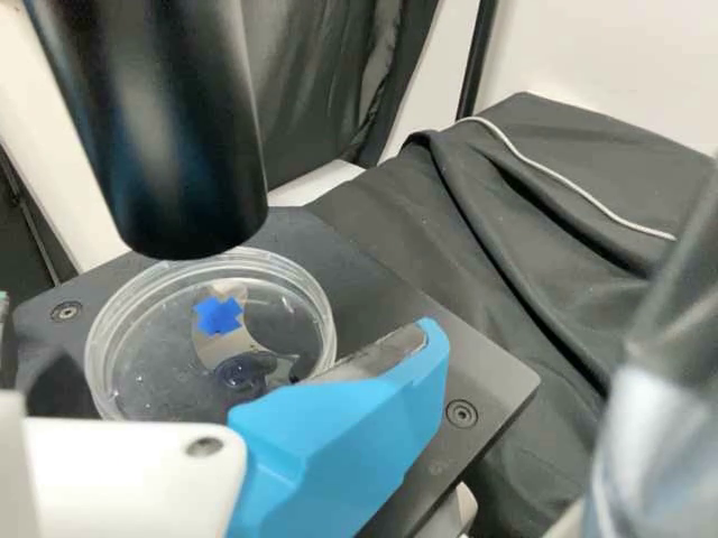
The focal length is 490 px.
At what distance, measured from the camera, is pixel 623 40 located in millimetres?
754

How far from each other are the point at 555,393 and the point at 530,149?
1.384 ft

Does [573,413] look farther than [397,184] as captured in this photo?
No

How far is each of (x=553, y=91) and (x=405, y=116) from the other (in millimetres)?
389

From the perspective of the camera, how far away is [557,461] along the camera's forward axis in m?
0.37

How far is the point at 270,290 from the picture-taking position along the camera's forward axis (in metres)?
0.22

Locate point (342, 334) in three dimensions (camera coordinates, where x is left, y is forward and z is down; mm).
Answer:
(10, 224, 31)

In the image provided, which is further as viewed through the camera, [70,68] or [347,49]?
[347,49]

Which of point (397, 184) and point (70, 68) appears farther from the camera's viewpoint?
point (397, 184)

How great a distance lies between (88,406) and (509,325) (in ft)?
1.22

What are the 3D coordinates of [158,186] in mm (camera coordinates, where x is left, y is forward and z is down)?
(53, 128, -21)

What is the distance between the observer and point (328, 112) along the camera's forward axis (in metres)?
1.14

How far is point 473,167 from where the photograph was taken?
2.179 ft

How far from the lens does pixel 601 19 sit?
2.498 ft

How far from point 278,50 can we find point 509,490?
0.87 m

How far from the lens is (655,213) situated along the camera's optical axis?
61.0 cm

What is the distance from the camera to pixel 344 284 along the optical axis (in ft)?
0.81
